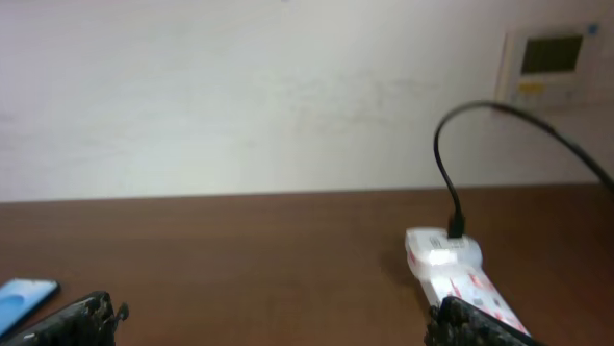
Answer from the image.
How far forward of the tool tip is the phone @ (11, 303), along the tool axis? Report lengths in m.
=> Approximately 0.22 m
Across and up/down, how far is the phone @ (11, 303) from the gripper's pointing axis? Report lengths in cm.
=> Left: 31 cm, then down: 21 cm
